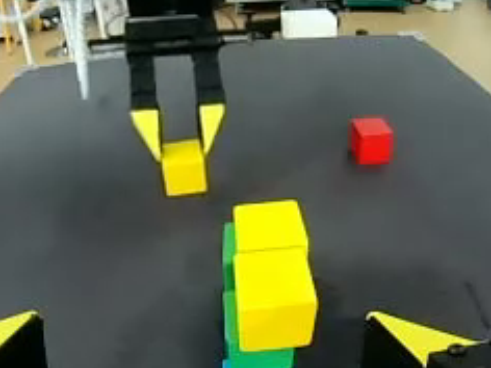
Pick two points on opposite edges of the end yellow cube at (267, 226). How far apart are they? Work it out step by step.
Physical size ≈ 3.0 cm
Edge pixels: (234, 227), (302, 225)
Apparent size = √((302 − 234)² + (227 − 225)²) = 68 px
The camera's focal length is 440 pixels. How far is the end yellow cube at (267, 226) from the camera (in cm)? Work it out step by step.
Depth = focal length × physical size / apparent size = 440 × 3.0 / 68 = 19.4 cm
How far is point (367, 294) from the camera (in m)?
0.259
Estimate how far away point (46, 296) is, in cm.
27.9
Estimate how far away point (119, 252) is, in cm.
31.2
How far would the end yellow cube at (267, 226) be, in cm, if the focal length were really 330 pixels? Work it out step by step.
Depth = focal length × physical size / apparent size = 330 × 3.0 / 68 = 14.6 cm
